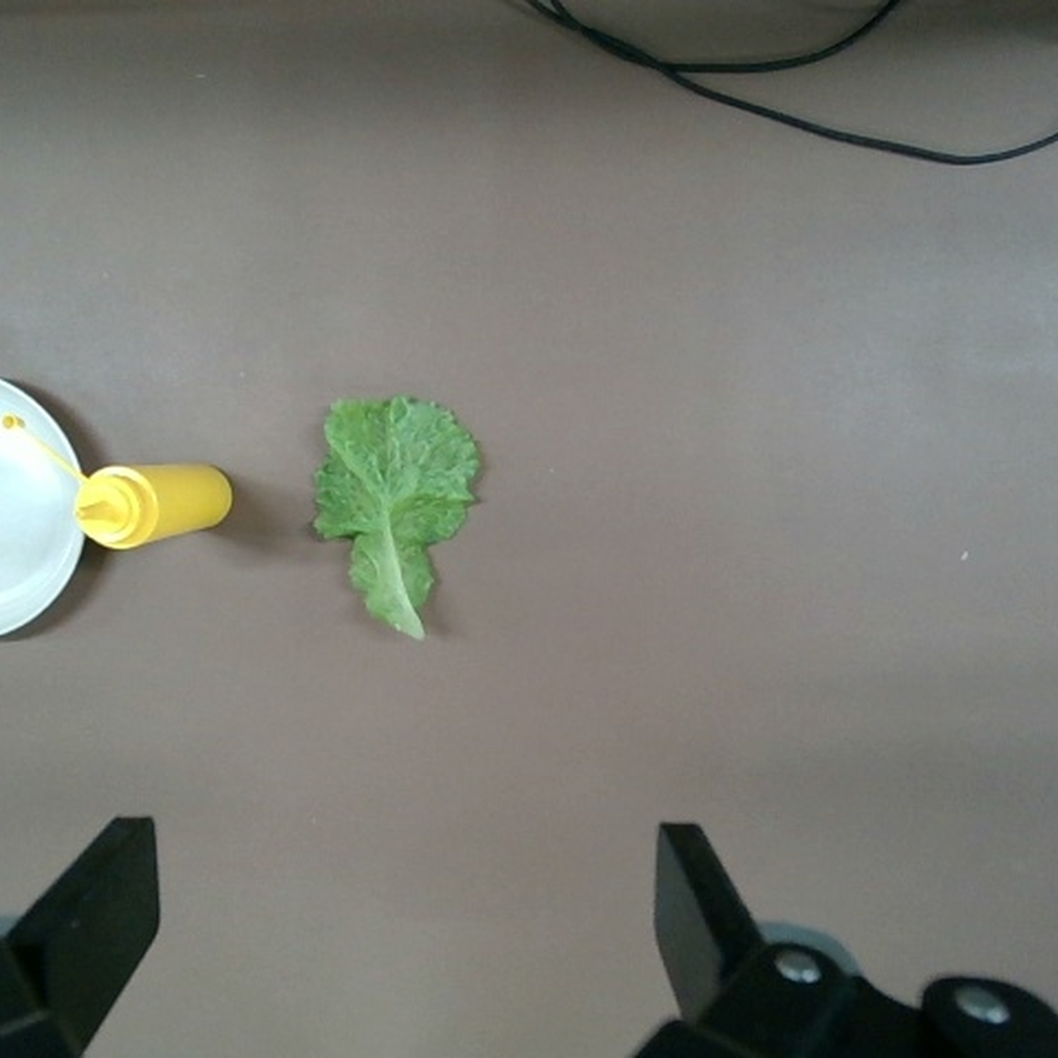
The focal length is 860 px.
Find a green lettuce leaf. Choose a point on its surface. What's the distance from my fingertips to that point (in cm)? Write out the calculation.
Where the fingertips would meet: at (414, 843), depth ~ 16.4 cm
Green lettuce leaf: at (400, 468), depth ~ 59.9 cm
Ahead = object depth - fingertip depth = 59.9 - 16.4 = 43.5 cm
Right of the fingertips ~ -3.9 cm
Down from the fingertips ~ -10.5 cm
Distance = sqrt(ahead**2 + right**2 + down**2) = sqrt(43.5**2 + (-3.9)**2 + (-10.5)**2) = 44.9 cm
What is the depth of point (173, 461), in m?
0.625
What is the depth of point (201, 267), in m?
0.611
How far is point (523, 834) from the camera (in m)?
0.633
